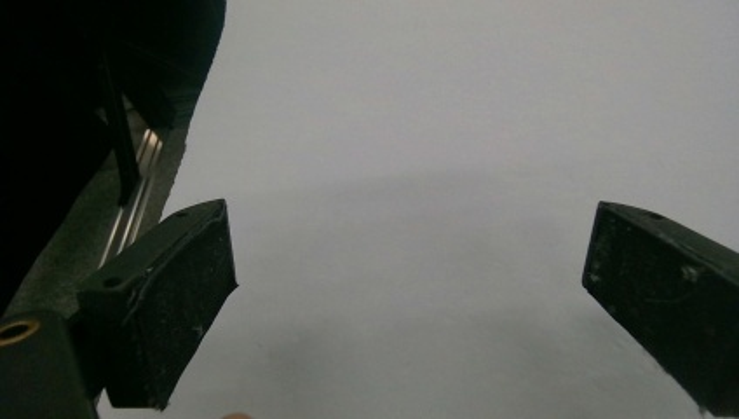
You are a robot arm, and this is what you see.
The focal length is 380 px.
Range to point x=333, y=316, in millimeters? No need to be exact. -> About 134 mm.
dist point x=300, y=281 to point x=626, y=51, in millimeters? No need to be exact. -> I'd say 197 mm.
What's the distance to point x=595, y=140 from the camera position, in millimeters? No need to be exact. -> The camera is 162 mm from point x=595, y=140.
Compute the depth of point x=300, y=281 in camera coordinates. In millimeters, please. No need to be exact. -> The camera is 144 mm from point x=300, y=281.
